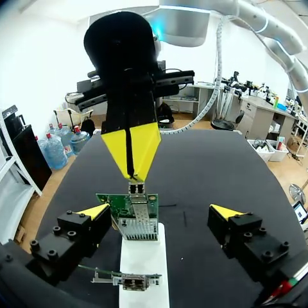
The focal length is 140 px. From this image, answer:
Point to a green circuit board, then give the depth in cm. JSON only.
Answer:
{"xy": [115, 207], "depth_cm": 14.0}

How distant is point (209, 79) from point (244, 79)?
865 mm

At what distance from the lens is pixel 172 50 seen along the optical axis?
82.31 inches

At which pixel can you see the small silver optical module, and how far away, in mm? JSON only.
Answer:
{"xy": [135, 187], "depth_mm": 120}

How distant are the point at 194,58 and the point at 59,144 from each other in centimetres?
280.0

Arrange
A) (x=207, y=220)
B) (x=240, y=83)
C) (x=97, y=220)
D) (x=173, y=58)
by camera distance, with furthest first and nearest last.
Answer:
(x=173, y=58) → (x=240, y=83) → (x=207, y=220) → (x=97, y=220)

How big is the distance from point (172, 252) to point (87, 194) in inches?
9.63

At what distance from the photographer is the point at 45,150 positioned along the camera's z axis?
4.260ft

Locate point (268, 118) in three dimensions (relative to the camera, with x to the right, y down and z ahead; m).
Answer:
(1.625, -0.524, 1.360)

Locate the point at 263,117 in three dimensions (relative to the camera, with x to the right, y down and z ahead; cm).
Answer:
(150.2, -52.4, 136.1)

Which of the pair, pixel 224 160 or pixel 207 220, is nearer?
pixel 207 220

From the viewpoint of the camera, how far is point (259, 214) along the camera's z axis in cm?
22.7

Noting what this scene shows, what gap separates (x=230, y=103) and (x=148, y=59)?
7.621 feet

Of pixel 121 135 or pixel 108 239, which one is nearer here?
pixel 121 135

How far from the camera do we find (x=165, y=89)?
0.139m

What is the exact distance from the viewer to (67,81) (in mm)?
2043

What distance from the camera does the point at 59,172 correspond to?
4.704ft

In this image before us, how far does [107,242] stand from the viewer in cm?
20.8

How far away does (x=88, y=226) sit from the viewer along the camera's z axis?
66 mm
